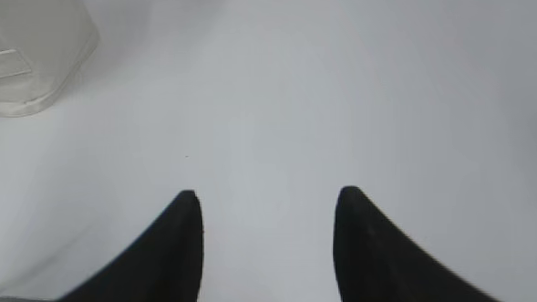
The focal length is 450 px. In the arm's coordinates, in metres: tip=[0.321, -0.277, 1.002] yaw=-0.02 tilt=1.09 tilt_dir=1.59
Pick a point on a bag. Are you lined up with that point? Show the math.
Bag: pixel (25, 30)
Where the gripper would land if lowered straight down: below the picture
Offset right in the picture ≈ -0.218 m
Offset up in the picture ≈ 0.264 m
Picture right, in the arm's axes = (cos(yaw), sin(yaw)) = (cos(-0.02), sin(-0.02)) = (1.000, -0.020)
Picture up, in the arm's axes = (-sin(yaw), cos(yaw)) = (0.020, 1.000)
Move = offset right · picture right + offset up · picture up = -0.218 · (1.000, -0.020) + 0.264 · (0.020, 1.000) = (-0.213, 0.268) m
New position = tip + move = (0.321, -0.277) + (-0.213, 0.268) = (0.108, -0.009) m
Length of the move = √((-0.213)² + 0.268²) = 0.342 m
Lined up (within 0.02 m)? 0.342 ≥ 0.02, so no
